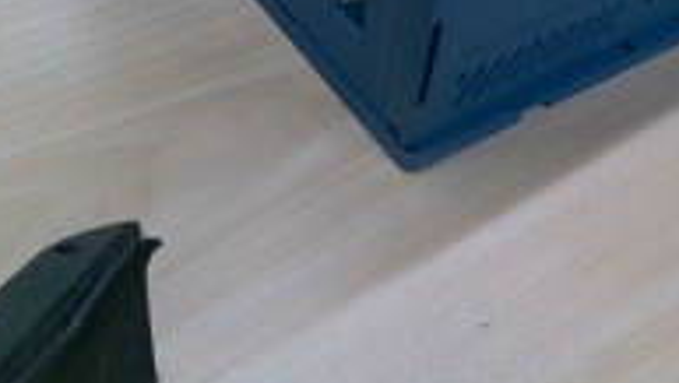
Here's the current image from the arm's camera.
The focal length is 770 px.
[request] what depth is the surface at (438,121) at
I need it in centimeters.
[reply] About 19.6 cm.
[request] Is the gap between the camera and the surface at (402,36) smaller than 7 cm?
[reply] no
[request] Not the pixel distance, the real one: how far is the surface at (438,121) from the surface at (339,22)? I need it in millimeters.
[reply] Best guess: 36 mm.
